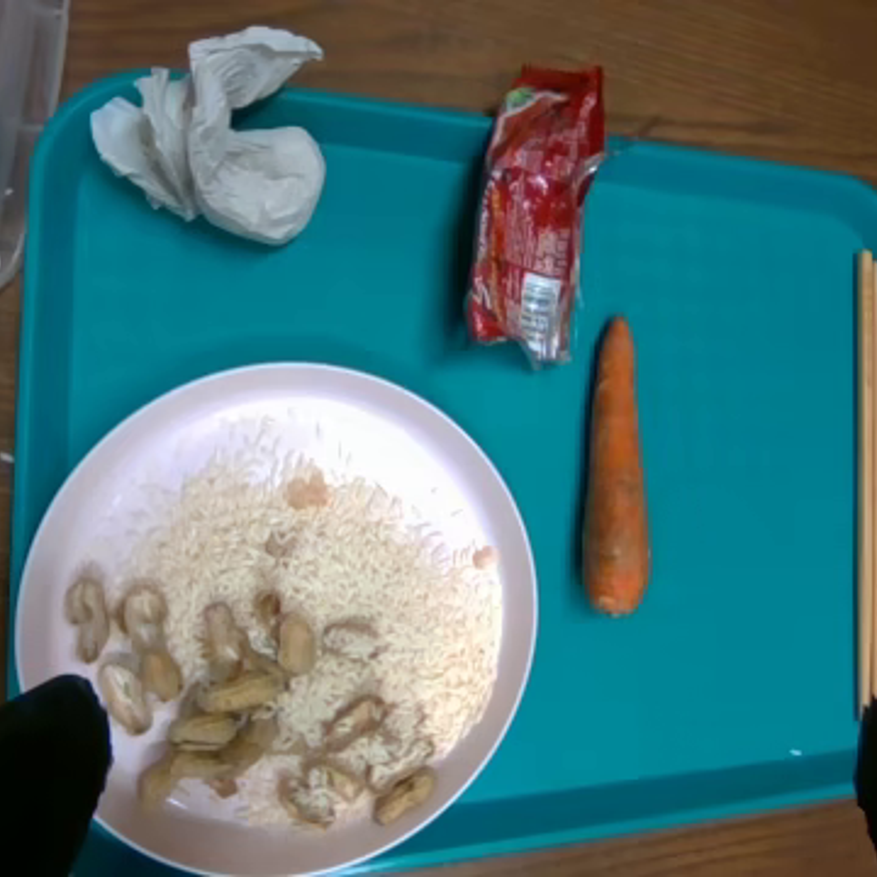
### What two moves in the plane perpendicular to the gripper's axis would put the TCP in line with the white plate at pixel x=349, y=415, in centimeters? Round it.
To center the white plate at pixel x=349, y=415 on the tool axis, the gripper moves 5 centimeters to the left and 6 centimeters down.

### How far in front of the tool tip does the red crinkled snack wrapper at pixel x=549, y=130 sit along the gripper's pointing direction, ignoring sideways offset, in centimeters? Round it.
Something like 29 centimeters.

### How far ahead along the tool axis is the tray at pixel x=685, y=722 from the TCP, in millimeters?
Close to 197 millimeters.

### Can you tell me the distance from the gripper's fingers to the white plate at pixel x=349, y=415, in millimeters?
225 millimeters from the fingertips.

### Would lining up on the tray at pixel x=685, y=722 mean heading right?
yes

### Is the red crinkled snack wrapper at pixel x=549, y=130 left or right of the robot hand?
Right, no doubt.

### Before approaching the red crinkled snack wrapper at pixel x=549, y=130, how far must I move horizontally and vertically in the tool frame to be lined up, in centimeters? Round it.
You'd move 3 centimeters to the right and 4 centimeters up.

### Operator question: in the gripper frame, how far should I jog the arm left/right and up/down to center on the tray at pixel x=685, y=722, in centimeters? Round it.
In the gripper's own frame, pointing the fingers straight at the tray at pixel x=685, y=722 calls for a shift of 9 centimeters to the right and 20 centimeters down.

